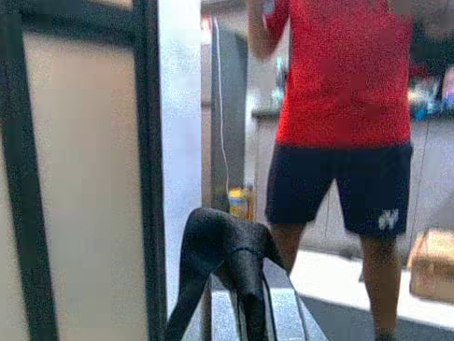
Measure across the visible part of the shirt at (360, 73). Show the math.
Actual size ≈ 30.3 cm
Opposite edges: (289, 73), (408, 73)
Size in the image = 408 − 289 = 119 px
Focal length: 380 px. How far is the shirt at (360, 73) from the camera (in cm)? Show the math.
Distance = focal length × actual size ÷ size in the image = 380 × 30.3 ÷ 119 = 96.8 cm
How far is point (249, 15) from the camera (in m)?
1.02
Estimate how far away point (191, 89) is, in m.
1.09
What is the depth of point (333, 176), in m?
1.04
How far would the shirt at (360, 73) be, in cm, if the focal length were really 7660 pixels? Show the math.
Distance = focal length × actual size ÷ size in the image = 7660 × 30.3 ÷ 119 = 1950.4 cm
